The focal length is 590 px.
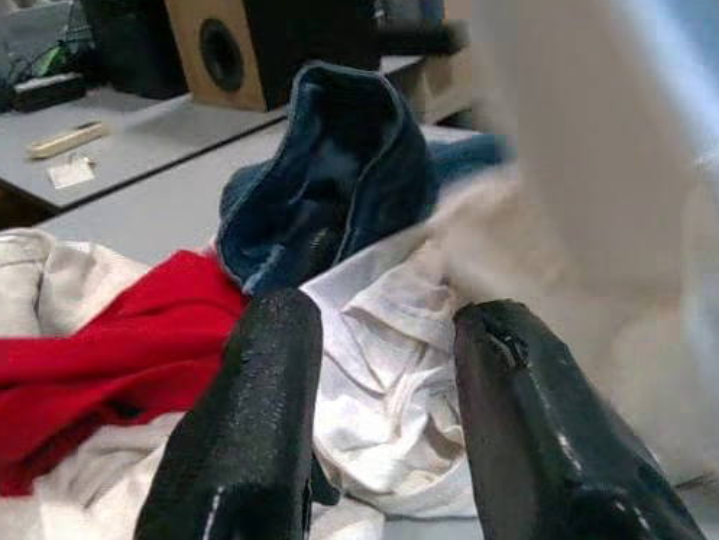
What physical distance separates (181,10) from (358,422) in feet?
3.024

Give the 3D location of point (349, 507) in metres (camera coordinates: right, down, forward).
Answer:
(-0.005, 0.109, 0.269)

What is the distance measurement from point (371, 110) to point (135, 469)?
23.9 cm

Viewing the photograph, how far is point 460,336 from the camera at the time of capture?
0.092 meters

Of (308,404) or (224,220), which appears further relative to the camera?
(224,220)

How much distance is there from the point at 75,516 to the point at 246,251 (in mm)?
161

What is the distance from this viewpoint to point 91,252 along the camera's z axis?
0.404 metres

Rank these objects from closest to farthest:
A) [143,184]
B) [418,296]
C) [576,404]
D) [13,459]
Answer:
[576,404] → [13,459] → [418,296] → [143,184]

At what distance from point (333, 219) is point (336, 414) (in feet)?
0.449

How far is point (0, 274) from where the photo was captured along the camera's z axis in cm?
34.7

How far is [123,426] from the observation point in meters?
0.263

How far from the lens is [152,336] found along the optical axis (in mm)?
270

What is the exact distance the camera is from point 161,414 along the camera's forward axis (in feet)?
0.881

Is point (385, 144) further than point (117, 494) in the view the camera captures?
Yes

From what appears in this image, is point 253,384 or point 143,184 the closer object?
point 253,384

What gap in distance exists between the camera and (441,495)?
0.907 feet

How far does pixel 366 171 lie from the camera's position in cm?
35.3

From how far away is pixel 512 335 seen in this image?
3.08 inches

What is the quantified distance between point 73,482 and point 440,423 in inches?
6.60

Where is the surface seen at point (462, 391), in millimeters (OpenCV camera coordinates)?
(16, 19, 92)

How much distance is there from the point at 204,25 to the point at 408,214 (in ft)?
2.470

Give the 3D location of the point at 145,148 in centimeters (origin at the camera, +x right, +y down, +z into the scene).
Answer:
(-32.6, -18.5, 87.8)

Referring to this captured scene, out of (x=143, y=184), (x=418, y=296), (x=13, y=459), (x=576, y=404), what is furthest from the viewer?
(x=143, y=184)
